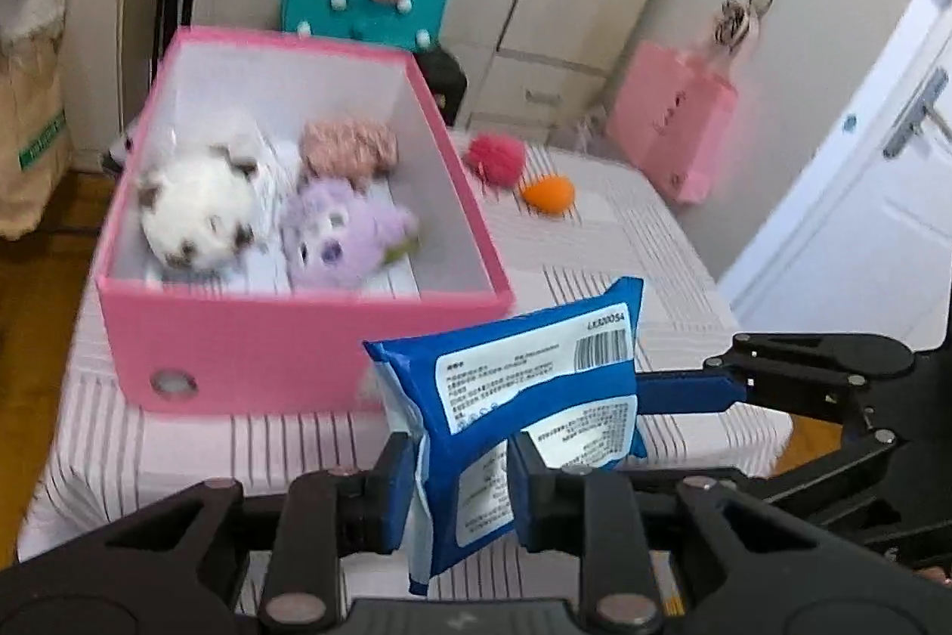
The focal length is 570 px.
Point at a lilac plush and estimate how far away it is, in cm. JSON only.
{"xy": [338, 234], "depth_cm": 36.3}
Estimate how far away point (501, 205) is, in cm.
54.8
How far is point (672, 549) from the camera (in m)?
0.09
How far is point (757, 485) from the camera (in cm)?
14.8
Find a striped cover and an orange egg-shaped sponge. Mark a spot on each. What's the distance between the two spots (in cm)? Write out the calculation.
Striped cover: at (115, 456), depth ≈ 26.9 cm
Orange egg-shaped sponge: at (551, 193), depth ≈ 54.3 cm
Difference in the image plane ≈ 34.8 cm
Depth difference = 54.3 - 26.9 = 27.4 cm
Total distance = √(difference in the image plane² + depth difference²) = √(34.8² + 27.4²) = 44.3 cm
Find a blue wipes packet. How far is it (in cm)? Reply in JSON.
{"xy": [551, 374], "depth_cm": 18.0}
